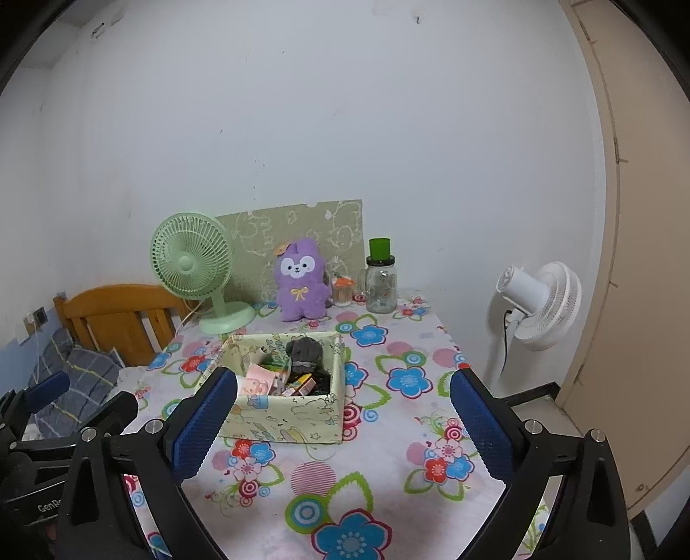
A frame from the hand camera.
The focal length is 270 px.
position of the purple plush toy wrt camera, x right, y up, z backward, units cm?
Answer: (-10.0, 0.6, -65.9)
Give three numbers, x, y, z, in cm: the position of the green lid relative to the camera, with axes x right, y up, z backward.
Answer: (8.7, 11.6, -61.9)
